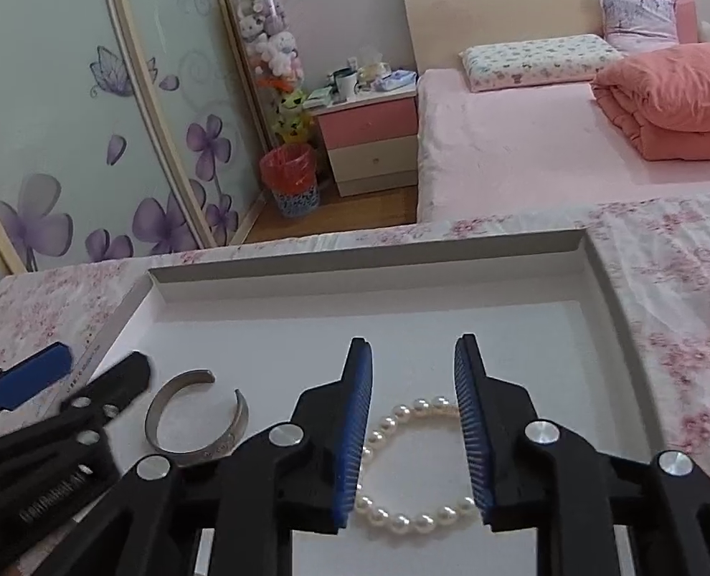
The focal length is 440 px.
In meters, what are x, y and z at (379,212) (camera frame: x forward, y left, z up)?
(1.871, -0.104, 0.322)

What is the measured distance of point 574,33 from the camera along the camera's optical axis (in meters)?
1.616

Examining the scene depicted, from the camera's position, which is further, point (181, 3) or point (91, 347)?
point (181, 3)

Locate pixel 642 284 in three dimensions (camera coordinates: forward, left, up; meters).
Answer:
(0.230, -0.175, -0.002)

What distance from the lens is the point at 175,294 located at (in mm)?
332

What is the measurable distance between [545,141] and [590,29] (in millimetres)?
1089

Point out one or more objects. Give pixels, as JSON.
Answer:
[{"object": "white pearl bracelet", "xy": [415, 473]}]

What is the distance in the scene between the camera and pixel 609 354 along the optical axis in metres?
0.193

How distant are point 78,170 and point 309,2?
1.391m

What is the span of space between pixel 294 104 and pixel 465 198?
4.213 ft

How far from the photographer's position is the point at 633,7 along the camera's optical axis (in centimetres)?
138.1

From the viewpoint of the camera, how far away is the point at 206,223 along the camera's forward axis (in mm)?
1716

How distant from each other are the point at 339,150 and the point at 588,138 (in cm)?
114.5

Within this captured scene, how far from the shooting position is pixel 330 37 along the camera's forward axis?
190.9 cm

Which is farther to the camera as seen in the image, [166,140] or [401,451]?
[166,140]

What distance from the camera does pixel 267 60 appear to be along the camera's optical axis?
6.000 ft

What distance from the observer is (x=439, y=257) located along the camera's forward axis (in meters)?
0.268

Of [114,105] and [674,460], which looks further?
[114,105]
